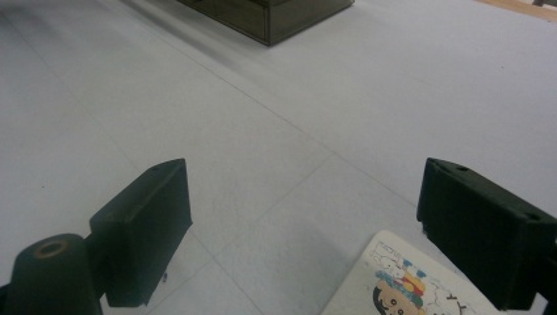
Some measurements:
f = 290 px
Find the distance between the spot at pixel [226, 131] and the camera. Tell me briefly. 0.189 m, roughly.
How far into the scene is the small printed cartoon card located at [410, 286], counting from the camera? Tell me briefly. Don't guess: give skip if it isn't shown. Roughly 0.124 m from the viewpoint.
